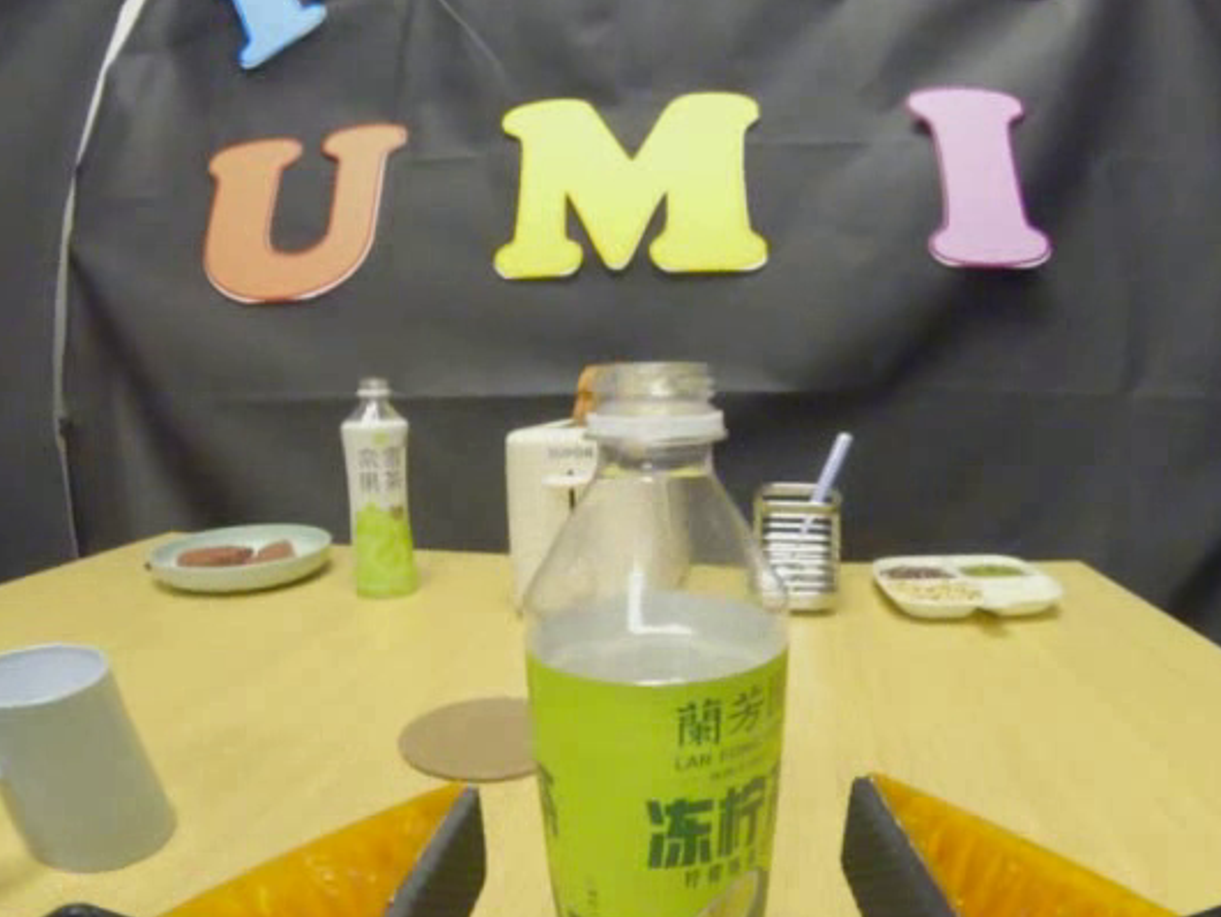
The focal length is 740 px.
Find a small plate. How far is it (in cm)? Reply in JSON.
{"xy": [206, 579], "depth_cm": 62.1}
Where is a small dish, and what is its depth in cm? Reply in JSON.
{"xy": [943, 584], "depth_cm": 61.2}
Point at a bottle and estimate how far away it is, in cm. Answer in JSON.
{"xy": [657, 595], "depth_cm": 15.1}
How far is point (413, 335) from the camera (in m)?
0.865
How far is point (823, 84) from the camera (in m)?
0.805
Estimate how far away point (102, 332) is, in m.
0.867
